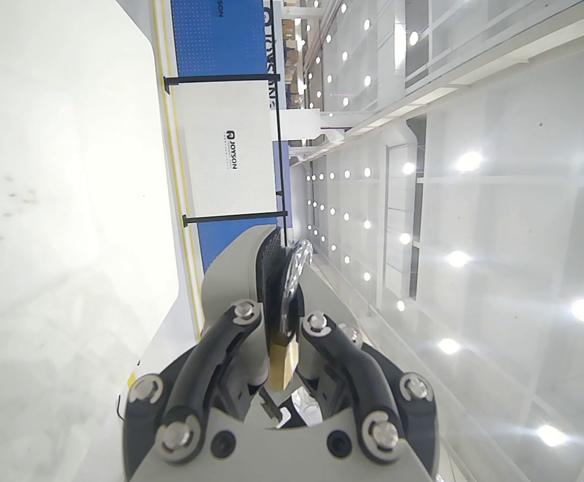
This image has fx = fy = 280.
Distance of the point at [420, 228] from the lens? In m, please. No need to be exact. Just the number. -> 7.6
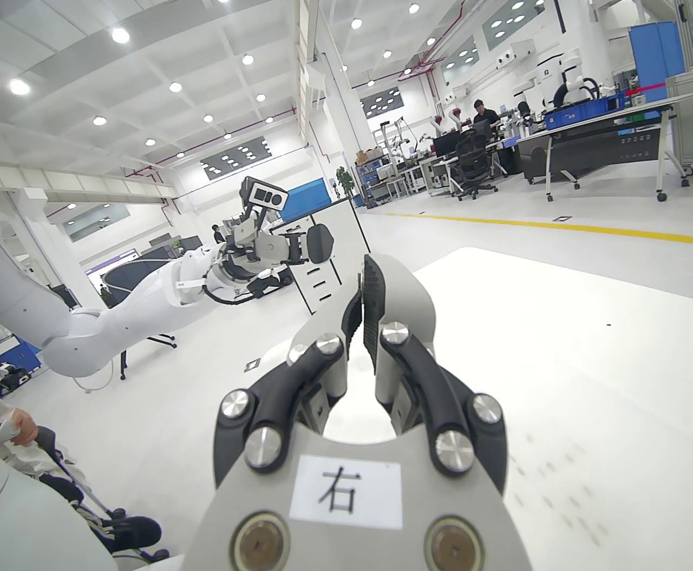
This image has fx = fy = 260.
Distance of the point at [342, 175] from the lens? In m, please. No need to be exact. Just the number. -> 6.3
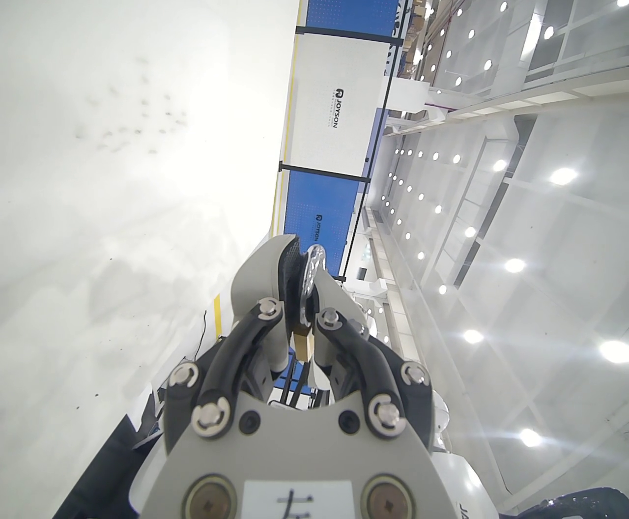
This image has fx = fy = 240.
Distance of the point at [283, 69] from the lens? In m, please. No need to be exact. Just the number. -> 0.5
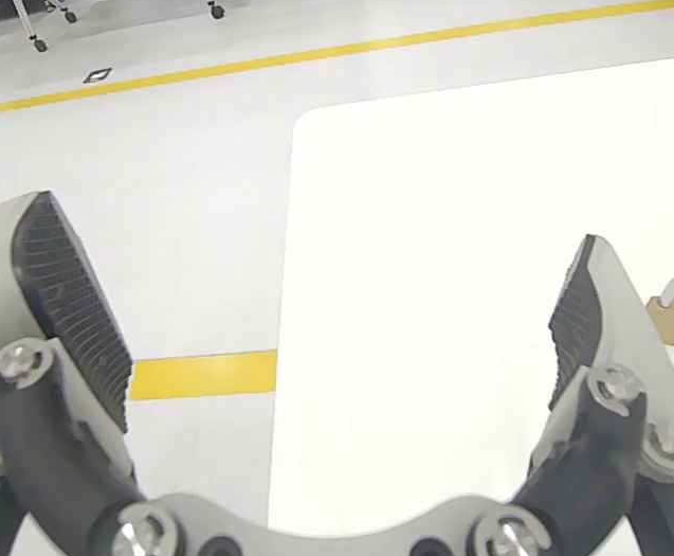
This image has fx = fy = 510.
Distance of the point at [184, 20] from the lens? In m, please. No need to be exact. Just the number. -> 2.5
